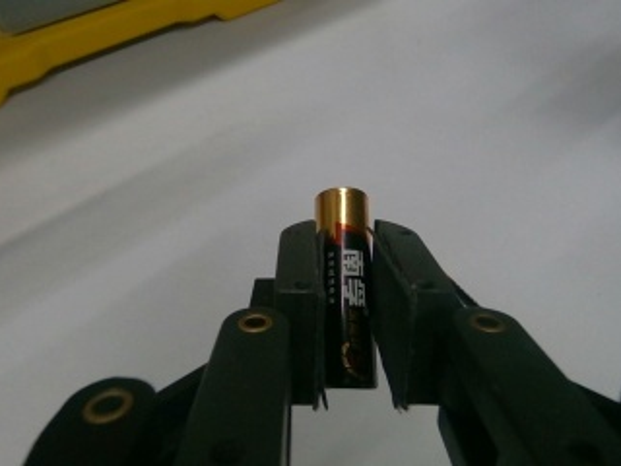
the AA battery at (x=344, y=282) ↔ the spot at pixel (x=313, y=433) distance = 8.6 centimeters
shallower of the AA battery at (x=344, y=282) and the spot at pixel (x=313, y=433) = the AA battery at (x=344, y=282)
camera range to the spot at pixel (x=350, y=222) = 9.3 centimeters
